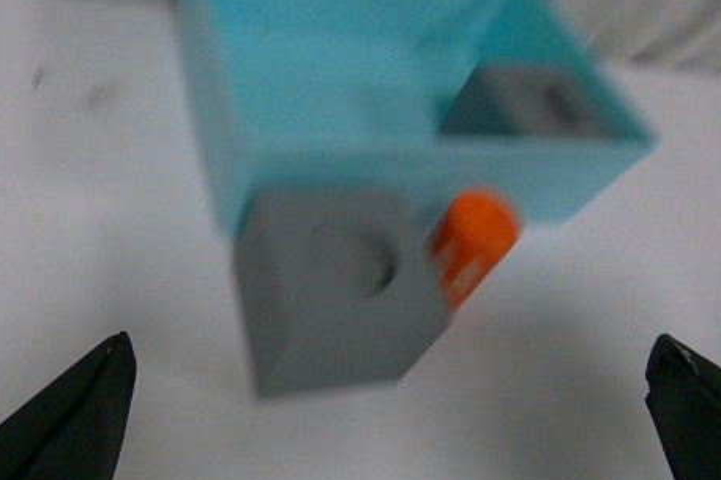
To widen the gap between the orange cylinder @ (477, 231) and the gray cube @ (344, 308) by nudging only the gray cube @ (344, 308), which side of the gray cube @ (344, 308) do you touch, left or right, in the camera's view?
Right.
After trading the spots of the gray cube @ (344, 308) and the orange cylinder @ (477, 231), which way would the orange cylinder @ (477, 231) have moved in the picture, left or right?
Left.
